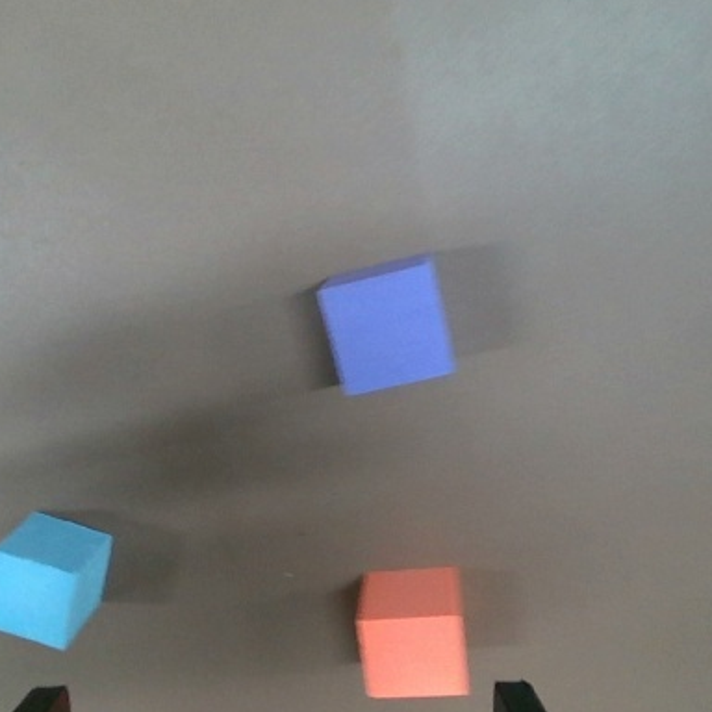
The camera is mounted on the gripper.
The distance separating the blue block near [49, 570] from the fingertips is 350 mm.
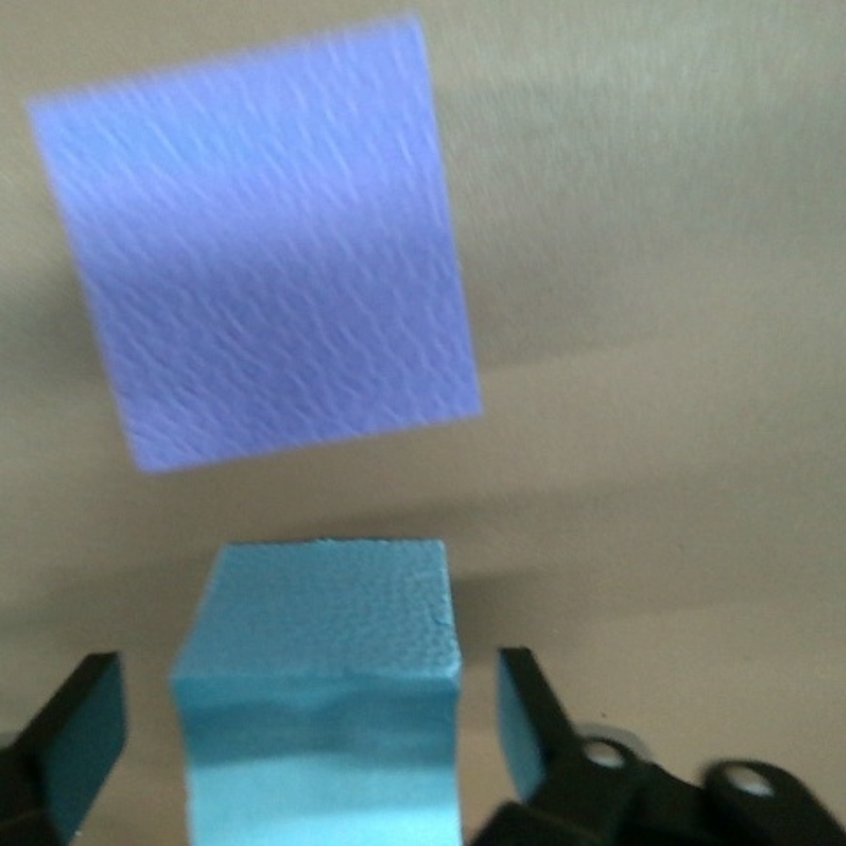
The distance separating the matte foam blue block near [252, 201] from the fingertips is 114 mm.
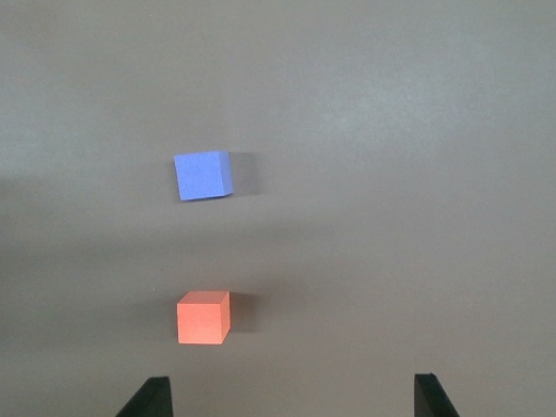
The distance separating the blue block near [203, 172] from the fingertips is 430 mm.
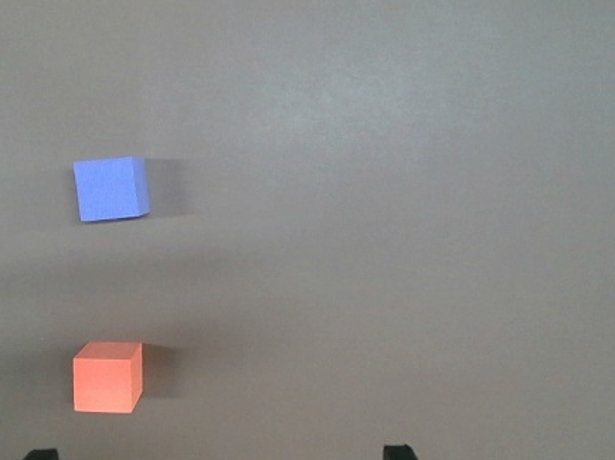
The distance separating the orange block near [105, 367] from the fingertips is 446 mm.
